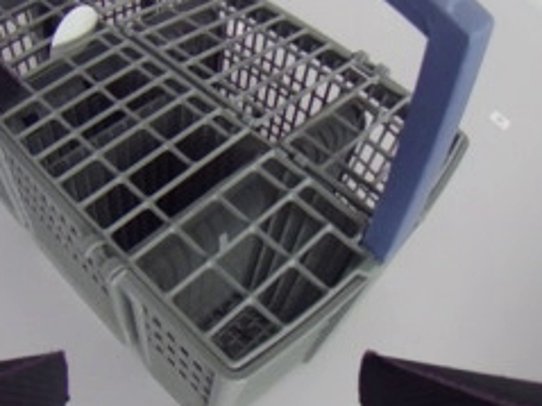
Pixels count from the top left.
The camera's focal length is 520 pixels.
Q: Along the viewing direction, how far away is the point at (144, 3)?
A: 24.2 centimeters
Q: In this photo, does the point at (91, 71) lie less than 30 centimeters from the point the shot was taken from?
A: yes
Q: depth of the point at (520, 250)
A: 33.9 centimeters
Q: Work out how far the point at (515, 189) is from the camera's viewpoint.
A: 37.3 centimeters
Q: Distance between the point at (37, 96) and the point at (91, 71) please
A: 2.6 centimeters
